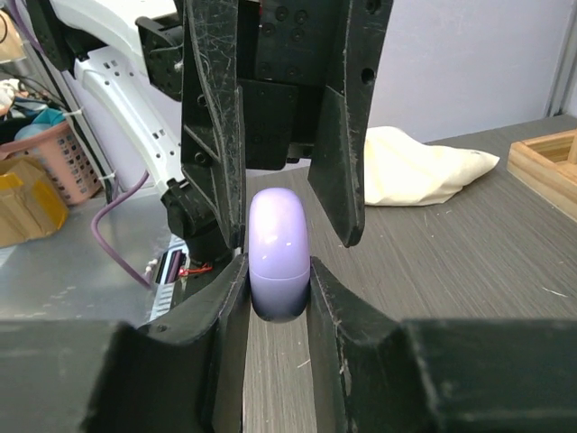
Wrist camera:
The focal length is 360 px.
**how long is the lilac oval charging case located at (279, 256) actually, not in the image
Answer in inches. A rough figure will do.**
2

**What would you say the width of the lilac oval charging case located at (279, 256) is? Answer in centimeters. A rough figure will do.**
2

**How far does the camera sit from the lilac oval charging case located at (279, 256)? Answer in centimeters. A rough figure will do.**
11

